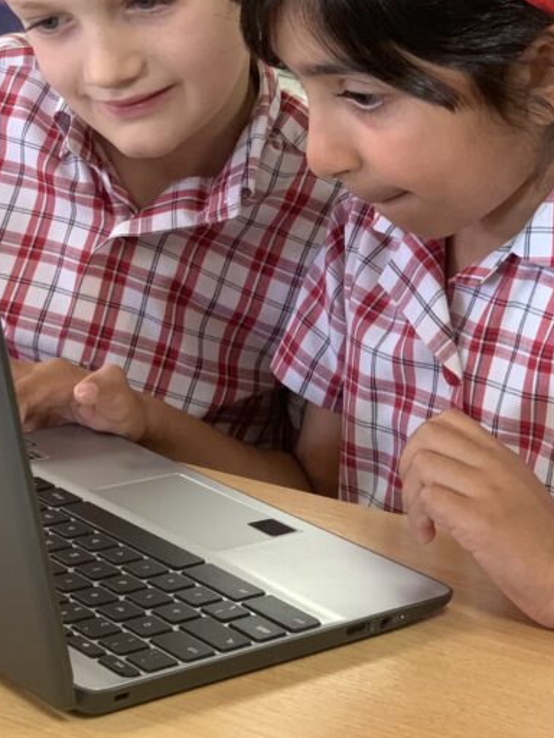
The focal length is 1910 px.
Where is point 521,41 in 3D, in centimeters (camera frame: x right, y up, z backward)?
(13, 18, -104)

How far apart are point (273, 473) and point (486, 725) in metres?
0.52

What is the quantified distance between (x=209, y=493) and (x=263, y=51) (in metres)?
0.26

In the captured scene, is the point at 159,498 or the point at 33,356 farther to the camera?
the point at 33,356

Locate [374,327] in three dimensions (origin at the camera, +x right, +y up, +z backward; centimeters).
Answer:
(6, 3, -125)

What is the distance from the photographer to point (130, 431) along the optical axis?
1.17m

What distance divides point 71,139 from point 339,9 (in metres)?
0.41

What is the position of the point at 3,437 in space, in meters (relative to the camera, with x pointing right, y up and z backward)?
(-0.11, -0.03, -0.76)

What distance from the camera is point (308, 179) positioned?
139cm

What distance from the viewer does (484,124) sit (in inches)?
41.8

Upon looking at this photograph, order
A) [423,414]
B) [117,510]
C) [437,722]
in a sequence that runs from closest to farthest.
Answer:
[437,722] < [117,510] < [423,414]

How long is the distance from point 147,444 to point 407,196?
9.5 inches

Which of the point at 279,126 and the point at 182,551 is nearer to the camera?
the point at 182,551

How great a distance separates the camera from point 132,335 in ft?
4.56

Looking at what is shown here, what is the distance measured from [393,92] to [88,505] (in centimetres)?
28

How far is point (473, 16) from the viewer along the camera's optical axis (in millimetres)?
1023

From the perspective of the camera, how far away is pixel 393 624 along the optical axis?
2.98 feet

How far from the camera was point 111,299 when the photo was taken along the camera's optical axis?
139cm

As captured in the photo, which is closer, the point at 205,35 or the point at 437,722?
the point at 437,722

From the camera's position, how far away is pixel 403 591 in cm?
93

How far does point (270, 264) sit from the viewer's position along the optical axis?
55.1 inches

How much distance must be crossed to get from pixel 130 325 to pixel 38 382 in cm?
23

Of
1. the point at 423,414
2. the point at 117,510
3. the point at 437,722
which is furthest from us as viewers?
the point at 423,414
